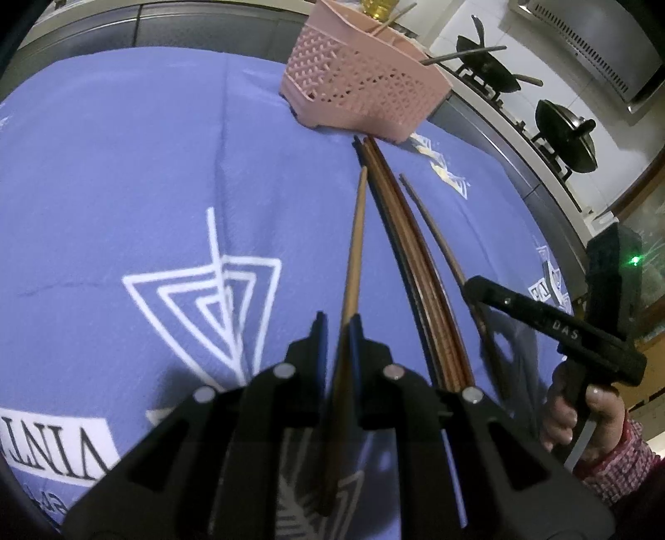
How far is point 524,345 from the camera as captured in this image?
218 millimetres

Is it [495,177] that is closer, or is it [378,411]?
[378,411]

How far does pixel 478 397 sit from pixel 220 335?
0.10m

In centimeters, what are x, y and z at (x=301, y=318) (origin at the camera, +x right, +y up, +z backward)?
(-1.7, -2.7, -12.5)

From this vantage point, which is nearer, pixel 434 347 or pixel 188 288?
pixel 188 288

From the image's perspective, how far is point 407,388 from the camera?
0.233 ft

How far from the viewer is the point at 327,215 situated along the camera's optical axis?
0.17 metres

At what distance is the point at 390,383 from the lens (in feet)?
0.24

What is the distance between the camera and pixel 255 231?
0.442 feet

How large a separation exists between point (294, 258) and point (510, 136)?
28.64 inches

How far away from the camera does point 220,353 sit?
0.10 meters

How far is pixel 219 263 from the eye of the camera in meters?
0.12

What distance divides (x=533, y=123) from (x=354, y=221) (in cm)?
122.7

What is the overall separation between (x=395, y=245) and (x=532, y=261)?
0.33 metres

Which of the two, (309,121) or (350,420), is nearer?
(350,420)

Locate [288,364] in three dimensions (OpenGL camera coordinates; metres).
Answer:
(-0.016, -0.034, -0.082)

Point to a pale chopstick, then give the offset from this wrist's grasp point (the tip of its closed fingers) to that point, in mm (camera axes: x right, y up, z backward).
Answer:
(357,241), offset (14, 49, -36)

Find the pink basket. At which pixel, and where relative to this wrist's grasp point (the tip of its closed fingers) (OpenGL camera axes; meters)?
(357, 87), offset (0.019, 0.190, -0.057)

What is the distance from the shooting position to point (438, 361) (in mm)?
148
